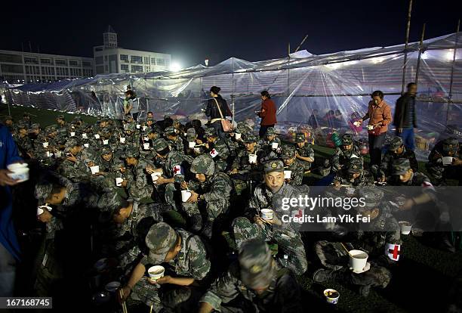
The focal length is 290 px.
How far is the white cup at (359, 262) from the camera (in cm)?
342.2
